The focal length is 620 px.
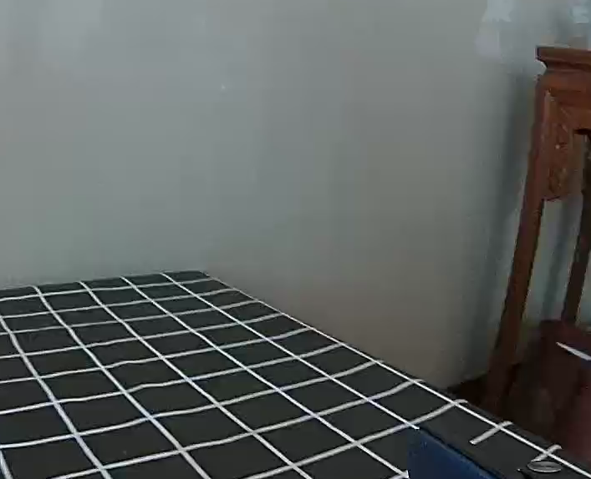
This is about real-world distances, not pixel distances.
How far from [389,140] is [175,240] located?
1.103 feet

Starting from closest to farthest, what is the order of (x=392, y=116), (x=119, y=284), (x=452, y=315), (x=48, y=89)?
(x=48, y=89)
(x=119, y=284)
(x=392, y=116)
(x=452, y=315)

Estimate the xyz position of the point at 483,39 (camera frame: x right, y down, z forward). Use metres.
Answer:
(0.304, -0.316, 0.929)

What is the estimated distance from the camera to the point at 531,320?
40.27 inches

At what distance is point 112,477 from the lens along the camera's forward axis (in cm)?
28.2

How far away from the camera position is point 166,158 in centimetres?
62.9

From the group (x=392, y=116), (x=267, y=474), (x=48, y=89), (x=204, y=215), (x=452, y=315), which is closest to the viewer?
(x=267, y=474)

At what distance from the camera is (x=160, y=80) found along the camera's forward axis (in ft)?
1.99

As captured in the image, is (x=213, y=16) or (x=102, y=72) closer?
(x=102, y=72)

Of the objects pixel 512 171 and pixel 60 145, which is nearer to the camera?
pixel 60 145

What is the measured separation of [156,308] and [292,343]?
130mm

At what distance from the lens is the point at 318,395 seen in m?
0.40

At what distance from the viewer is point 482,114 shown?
37.77 inches

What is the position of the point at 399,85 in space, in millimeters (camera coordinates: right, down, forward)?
(143, -208, 825)

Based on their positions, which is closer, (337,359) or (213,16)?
(337,359)

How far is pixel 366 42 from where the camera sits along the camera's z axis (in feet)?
2.53

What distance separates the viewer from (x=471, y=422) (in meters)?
0.38

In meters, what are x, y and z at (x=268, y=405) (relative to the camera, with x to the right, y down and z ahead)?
(-0.015, 0.103, 0.380)

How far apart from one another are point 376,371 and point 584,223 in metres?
0.82

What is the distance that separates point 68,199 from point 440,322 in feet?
2.11

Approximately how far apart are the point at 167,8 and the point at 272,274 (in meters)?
0.33

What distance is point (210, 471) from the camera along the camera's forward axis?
0.30 meters

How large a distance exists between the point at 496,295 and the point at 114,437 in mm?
899
